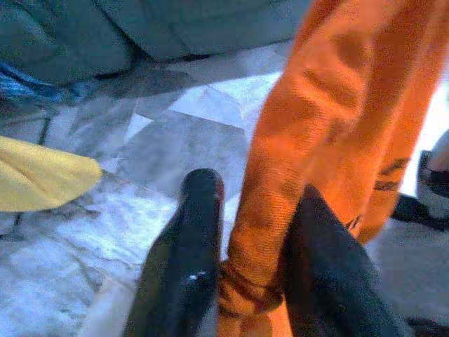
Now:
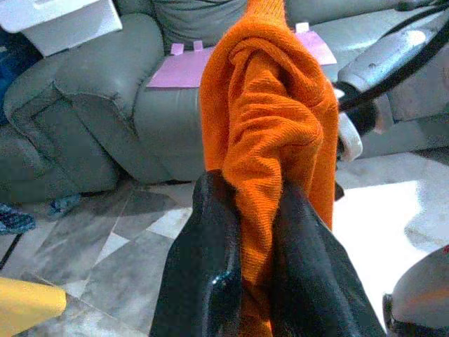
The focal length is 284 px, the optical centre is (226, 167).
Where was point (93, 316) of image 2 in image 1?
[130, 187]
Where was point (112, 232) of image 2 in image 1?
[134, 113]
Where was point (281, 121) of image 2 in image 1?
moved
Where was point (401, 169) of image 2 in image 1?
out of view
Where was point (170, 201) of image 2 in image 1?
[190, 79]
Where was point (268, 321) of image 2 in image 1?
on the gripper
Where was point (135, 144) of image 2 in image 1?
[144, 11]
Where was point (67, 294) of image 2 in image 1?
[103, 170]
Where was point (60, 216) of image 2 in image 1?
[82, 101]
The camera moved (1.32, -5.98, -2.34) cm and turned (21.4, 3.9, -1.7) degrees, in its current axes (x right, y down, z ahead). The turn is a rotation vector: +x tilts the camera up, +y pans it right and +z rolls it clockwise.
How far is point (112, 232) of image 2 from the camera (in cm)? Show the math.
Match in image 1: (134, 113)
Lens distortion: small
With the camera's turn undone = (134, 113) rotated by (-21.4, -3.9, 1.7) degrees = (112, 217)
Disparity in y = 217 - 232 = -15 px
Pixels from centre = 217 - 167 = 50 px
Depth = (focal length × move down - pixels from centre × move ahead) / disparity = (284 × (-5.98) - 50 × (-2.34)) / (-15) = (-1698.32 - (-117)) / (-15) = -1581.32 / (-15) = 105.4 cm
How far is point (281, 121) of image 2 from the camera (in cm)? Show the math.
Match in image 1: it moved, so can't triangulate
Depth ≈ 7.2 cm
